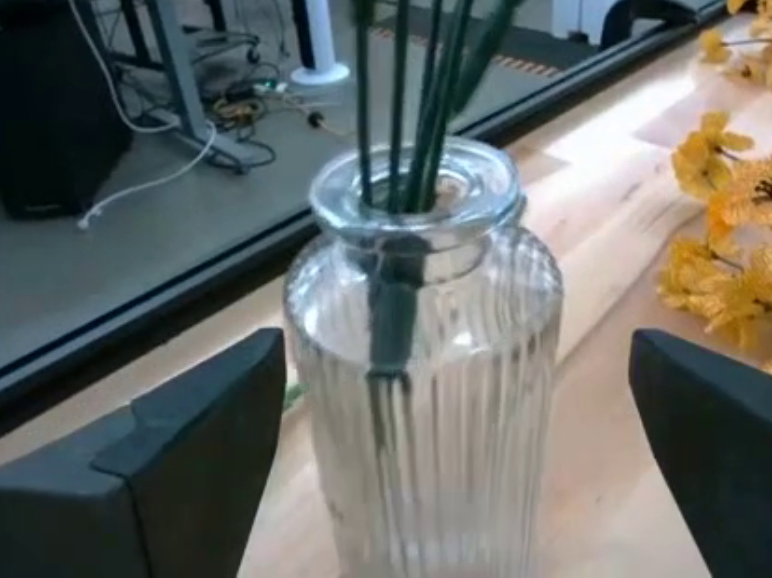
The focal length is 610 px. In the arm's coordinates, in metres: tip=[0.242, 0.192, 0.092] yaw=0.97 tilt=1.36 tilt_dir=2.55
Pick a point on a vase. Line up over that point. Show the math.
Vase: pixel (424, 291)
Spot straight below the gripper: (461, 352)
Offset right in the image ≈ -0.007 m
Offset up in the image ≈ -0.006 m (measured in the arm's xy plane; from this camera angle, the point appears above the landing spot)
Image right, in the arm's axes = (cos(yaw), sin(yaw)) = (cos(0.97), sin(0.97)) = (0.565, 0.825)
Image up, in the arm's axes = (-sin(yaw), cos(yaw)) = (-0.825, 0.565)
Move = offset right × image right + offset up × image up = -0.007 × (0.565, 0.825) + (-0.006) × (-0.825, 0.565) = (0.001, -0.009) m
Target = tip + move = (0.242, 0.192) + (0.001, -0.009) = (0.243, 0.183) m
Length of the move = √(0.001² + (-0.009)²) = 0.009 m
Lined up already (within 0.02 m)? 0.009 < 0.02, so yes
